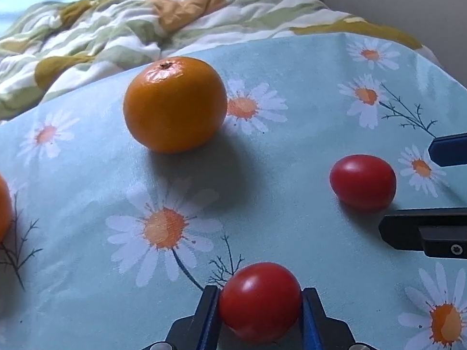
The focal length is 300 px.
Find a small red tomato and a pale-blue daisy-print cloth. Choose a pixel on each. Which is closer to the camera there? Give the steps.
Small red tomato: pixel (258, 304), depth ≈ 10.3 cm
Pale-blue daisy-print cloth: pixel (112, 247), depth ≈ 13.6 cm
Comparison: 10.3 < 13.6
Answer: small red tomato
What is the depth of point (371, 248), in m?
0.144
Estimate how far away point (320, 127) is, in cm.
18.3
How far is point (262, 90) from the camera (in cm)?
19.8
